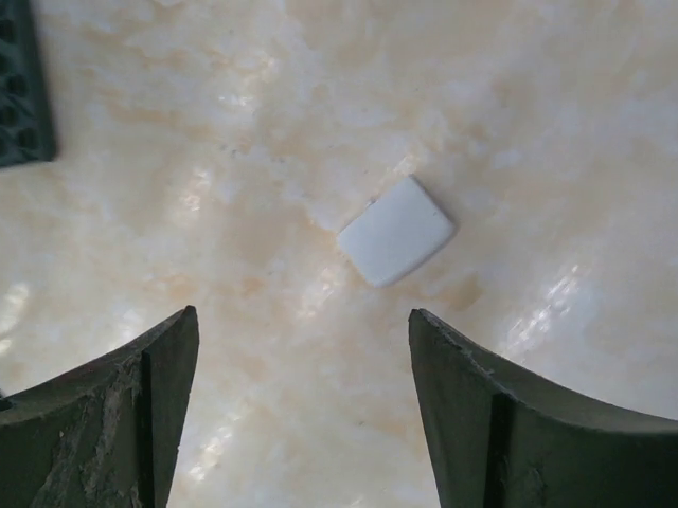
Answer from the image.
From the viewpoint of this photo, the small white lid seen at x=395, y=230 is 9 inches away.
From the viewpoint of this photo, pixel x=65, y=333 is 12 inches away.
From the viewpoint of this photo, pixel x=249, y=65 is 9 inches away.
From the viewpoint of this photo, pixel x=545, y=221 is 8 inches away.
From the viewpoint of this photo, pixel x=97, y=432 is 3 inches away.
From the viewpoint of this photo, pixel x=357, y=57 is 9 inches away.
